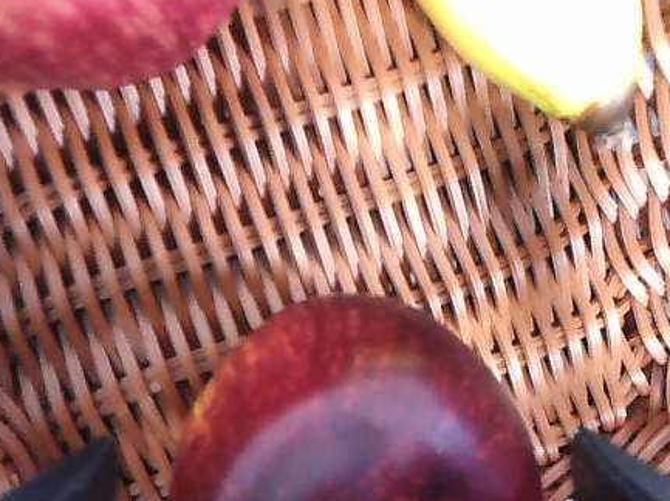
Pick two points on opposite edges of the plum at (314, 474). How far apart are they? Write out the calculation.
True size: about 5.5 cm
Edges: (174, 474), (539, 474)
Size in the image = 539 - 174 = 365 px
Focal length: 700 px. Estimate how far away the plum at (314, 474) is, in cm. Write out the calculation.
Depth = focal length * true size / size in the image = 700 * 5.5 / 365 = 10.5 cm
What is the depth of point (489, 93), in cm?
15.4
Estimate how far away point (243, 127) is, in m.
0.147
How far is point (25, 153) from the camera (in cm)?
14.0
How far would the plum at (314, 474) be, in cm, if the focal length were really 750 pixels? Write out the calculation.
Depth = focal length * true size / size in the image = 750 * 5.5 / 365 = 11.3 cm
